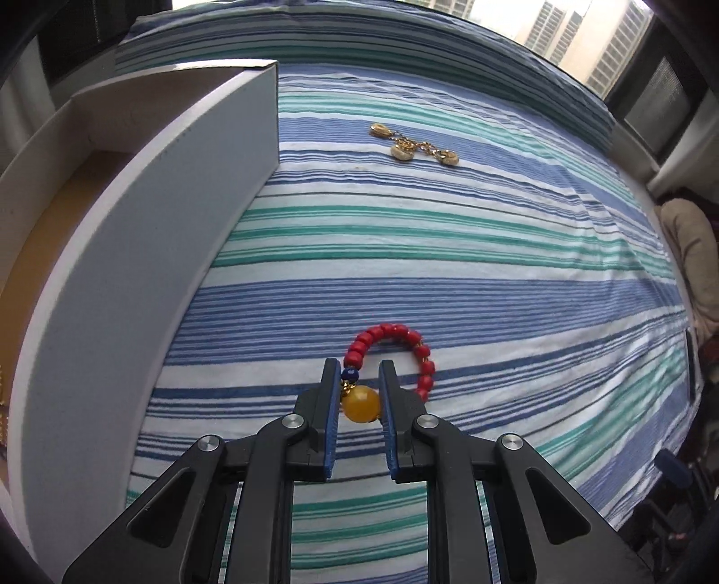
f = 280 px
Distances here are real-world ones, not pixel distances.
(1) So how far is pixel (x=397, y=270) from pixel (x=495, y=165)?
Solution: 21.7 centimeters
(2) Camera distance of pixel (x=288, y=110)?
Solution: 26.3 centimeters
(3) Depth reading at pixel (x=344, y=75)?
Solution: 32.5 centimeters
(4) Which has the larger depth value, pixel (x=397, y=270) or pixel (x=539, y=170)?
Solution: pixel (x=539, y=170)
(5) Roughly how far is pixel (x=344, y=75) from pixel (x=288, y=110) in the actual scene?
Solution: 15.0 centimeters
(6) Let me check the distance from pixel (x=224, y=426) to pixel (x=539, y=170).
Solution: 46.0 centimeters
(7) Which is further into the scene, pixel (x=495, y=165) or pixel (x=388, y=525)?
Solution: pixel (x=495, y=165)
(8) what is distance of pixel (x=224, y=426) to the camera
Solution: 13.6 centimeters
